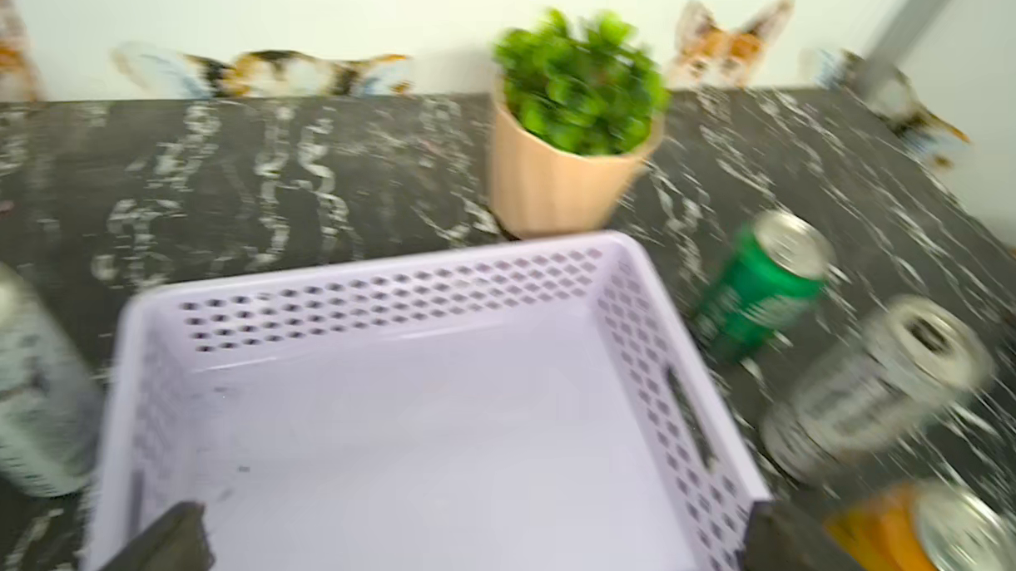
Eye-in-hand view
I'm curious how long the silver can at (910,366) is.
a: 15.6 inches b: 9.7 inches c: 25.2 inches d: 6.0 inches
d
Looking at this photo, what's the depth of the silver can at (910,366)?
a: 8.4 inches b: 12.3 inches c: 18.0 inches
b
